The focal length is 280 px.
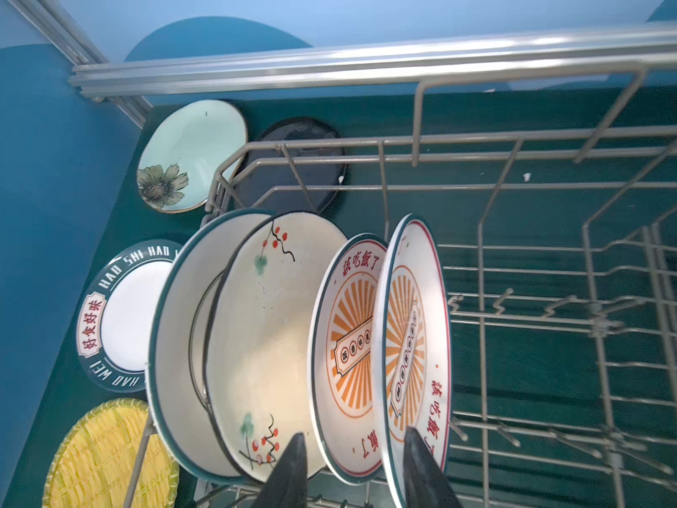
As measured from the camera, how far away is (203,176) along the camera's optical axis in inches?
18.54

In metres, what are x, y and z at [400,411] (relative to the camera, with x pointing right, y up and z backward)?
(0.039, -0.093, -0.169)

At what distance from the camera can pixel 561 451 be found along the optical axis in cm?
25.2

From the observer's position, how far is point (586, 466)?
241 millimetres

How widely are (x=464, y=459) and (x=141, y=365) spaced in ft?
1.357

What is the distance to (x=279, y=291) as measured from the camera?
0.717 feet

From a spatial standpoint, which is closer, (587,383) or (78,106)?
(587,383)

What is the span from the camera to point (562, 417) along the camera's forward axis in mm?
264

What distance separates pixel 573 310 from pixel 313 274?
0.282 metres

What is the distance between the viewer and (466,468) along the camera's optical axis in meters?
0.265

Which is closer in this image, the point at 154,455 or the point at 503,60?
the point at 154,455

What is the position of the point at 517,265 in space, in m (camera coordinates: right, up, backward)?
(0.209, -0.014, -0.322)

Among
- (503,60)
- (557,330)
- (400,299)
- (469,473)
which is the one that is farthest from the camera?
(503,60)

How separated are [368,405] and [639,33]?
468 mm

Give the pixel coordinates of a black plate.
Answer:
(282, 175)

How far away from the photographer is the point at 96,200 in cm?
51.7

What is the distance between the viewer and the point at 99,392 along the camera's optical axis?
387 mm

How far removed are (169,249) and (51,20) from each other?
13.59 inches
